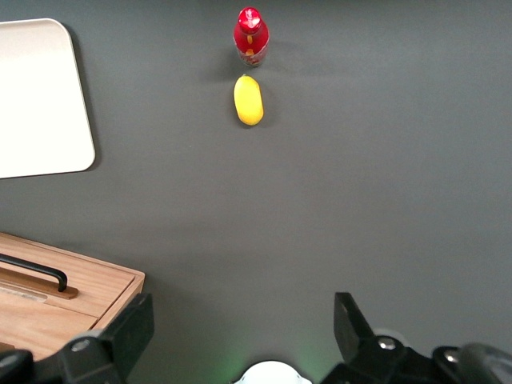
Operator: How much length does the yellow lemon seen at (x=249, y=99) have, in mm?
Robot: The real-world length of the yellow lemon seen at (x=249, y=99) comes to approximately 89 mm.
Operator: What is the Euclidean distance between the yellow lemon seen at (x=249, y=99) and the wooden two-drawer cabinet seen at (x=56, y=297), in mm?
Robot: Straight-line distance, the yellow lemon seen at (x=249, y=99) to the wooden two-drawer cabinet seen at (x=56, y=297): 461 mm.
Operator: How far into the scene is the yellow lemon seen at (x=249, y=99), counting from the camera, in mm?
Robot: Seen from the camera, the yellow lemon seen at (x=249, y=99) lies at a depth of 532 mm.
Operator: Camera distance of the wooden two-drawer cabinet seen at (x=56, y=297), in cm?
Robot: The distance between the lens and the wooden two-drawer cabinet seen at (x=56, y=297) is 50.3 cm.
